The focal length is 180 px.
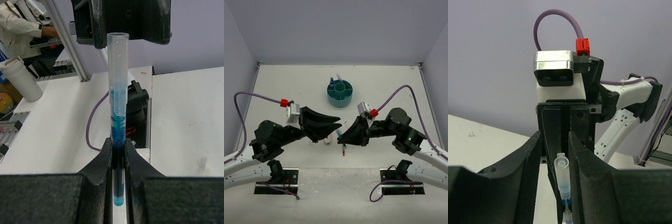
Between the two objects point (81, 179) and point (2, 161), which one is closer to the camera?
point (81, 179)

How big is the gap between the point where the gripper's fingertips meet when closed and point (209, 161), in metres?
0.39

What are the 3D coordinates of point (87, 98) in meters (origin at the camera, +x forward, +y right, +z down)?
(0.740, -0.097, -0.053)

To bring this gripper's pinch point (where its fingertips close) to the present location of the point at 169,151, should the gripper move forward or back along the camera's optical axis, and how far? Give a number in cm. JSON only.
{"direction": "forward", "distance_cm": 33.8}

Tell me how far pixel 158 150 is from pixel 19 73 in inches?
23.94

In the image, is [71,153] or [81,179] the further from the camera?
[71,153]

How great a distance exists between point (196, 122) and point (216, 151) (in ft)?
0.34

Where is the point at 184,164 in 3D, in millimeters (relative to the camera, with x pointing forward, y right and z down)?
(451, 183, 134)

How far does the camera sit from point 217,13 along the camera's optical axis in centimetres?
57.0

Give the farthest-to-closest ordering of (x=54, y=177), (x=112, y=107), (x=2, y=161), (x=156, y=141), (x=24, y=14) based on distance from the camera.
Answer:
(x=24, y=14), (x=2, y=161), (x=156, y=141), (x=112, y=107), (x=54, y=177)

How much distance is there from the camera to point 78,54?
76.7cm

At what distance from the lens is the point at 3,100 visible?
2.26 m

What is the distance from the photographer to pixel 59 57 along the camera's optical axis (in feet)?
3.94

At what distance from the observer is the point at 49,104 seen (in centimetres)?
79.2

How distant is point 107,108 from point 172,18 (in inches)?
14.84

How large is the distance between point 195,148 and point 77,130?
37.6 cm

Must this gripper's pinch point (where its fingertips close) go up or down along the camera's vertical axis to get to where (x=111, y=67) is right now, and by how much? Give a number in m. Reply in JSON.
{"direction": "up", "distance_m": 0.044}

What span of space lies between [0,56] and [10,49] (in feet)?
3.73

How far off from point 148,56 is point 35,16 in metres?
1.02

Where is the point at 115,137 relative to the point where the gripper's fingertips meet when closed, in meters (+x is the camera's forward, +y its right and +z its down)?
(-0.030, -0.004, -0.003)

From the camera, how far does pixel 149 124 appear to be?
0.57 metres

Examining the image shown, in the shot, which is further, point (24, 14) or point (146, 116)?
point (24, 14)

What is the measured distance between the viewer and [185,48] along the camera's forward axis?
0.67 m

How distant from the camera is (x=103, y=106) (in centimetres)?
68.0

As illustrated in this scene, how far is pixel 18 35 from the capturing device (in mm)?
1349

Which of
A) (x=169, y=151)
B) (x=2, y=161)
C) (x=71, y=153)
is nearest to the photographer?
(x=169, y=151)

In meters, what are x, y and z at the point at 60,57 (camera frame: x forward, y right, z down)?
(1.194, -0.329, -0.350)
